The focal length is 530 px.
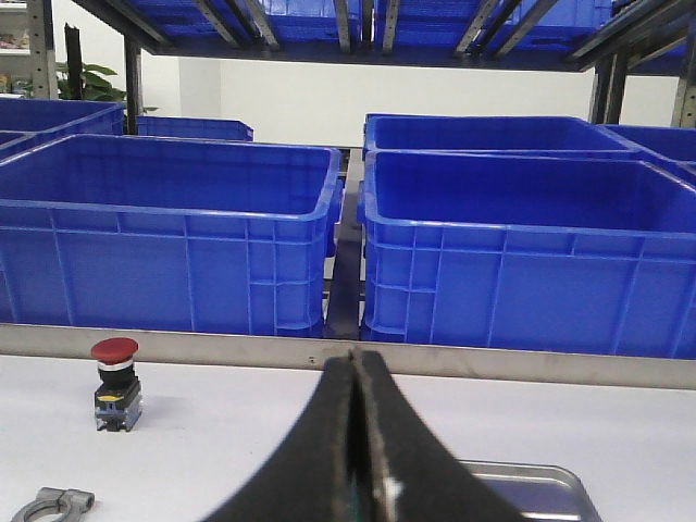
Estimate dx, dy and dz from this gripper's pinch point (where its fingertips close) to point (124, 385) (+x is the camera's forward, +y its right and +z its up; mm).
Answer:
(357, -196, -88)

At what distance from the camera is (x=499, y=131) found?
43.48 inches

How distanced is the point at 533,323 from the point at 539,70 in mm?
2032

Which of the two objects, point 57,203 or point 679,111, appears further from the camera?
point 679,111

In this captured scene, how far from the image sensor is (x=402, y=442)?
79mm

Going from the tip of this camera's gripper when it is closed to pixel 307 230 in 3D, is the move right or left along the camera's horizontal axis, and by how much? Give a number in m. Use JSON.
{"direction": "left", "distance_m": 0.042}

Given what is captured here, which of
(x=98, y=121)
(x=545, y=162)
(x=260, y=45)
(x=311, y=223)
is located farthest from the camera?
(x=260, y=45)

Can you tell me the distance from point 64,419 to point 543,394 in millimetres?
469

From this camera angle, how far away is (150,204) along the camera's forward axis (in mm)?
864

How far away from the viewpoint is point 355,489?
9.4cm

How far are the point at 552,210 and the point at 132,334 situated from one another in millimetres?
627

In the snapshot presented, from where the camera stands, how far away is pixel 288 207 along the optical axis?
855 millimetres

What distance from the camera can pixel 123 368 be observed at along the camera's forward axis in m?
0.47

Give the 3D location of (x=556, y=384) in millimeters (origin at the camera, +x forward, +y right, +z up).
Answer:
(586, 230, -148)

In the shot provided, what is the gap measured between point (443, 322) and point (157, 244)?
0.32m

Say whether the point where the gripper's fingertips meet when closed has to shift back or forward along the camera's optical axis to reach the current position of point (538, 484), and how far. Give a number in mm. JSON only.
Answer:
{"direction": "forward", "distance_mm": 308}

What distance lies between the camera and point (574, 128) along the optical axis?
1.06 metres

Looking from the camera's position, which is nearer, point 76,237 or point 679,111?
point 76,237

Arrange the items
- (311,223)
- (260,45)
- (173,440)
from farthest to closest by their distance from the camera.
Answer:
1. (260,45)
2. (311,223)
3. (173,440)

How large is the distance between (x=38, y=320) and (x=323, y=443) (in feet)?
2.09

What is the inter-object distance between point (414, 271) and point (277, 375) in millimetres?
186

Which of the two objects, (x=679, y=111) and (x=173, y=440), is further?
(x=679, y=111)

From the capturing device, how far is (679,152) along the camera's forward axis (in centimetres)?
104.3

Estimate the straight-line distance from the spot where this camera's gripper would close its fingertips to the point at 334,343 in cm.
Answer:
48.1

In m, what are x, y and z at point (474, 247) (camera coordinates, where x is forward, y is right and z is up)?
(0.546, 0.132, 0.001)

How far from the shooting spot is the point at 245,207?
2.815 ft

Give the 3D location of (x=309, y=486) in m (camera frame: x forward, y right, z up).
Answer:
(0.068, -0.004, -0.030)
